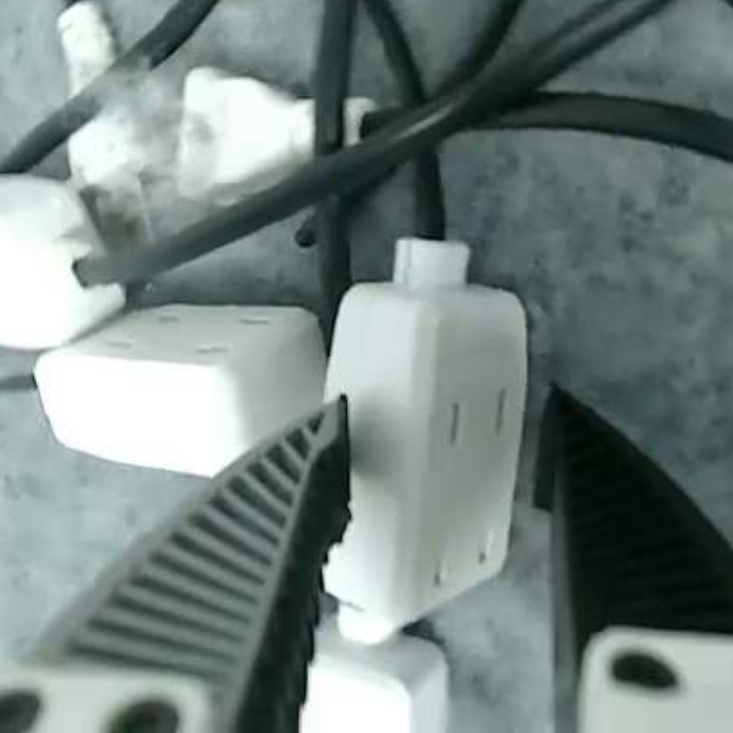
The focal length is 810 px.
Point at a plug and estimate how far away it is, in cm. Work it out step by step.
Location: (428, 357)
Edges: (426, 241), (426, 612)
Size in the image = 612 - 241 = 371 px
True size ≈ 5.6 cm
Distance = focal length · true size / size in the image = 810 · 5.6 / 371 = 12.2 cm
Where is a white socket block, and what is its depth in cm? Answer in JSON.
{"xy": [174, 388], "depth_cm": 13.5}
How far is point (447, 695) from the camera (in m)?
0.151
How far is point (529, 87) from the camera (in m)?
0.113
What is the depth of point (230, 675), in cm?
7.5
